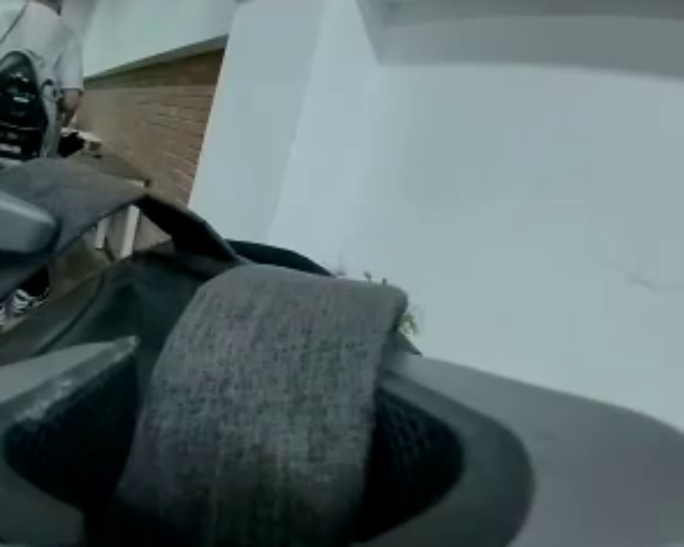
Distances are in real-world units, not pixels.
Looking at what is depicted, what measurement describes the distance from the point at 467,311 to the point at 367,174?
1.119 ft

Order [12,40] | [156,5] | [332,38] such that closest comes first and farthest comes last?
[332,38] < [12,40] < [156,5]

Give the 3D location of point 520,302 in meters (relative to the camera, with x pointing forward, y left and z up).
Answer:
(0.585, -0.282, -0.054)

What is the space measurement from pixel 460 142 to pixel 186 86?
61.60 inches

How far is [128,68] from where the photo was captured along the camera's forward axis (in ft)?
6.65

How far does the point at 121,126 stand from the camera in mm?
2328

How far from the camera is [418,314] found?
70.5 cm

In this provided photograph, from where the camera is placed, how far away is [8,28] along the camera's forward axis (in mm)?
716

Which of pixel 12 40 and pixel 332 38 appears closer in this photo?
pixel 332 38

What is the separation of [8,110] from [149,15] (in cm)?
145.6

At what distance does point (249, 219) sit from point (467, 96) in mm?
519

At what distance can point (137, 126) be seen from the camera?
2.06m

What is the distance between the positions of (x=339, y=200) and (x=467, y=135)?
1.035 ft

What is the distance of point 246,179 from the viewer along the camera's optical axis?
31.07 inches

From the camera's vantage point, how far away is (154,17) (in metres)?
1.54

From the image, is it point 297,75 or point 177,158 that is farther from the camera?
point 177,158

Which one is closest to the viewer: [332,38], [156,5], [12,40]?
[332,38]

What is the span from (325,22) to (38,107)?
1094 mm

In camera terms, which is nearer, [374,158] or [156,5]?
[374,158]

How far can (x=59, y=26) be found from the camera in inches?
34.27

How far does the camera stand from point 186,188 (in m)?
1.53

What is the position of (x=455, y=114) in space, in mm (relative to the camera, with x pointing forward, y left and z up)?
(624, -223, 275)

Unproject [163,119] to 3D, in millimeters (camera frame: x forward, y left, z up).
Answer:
(1731, 1025, 888)
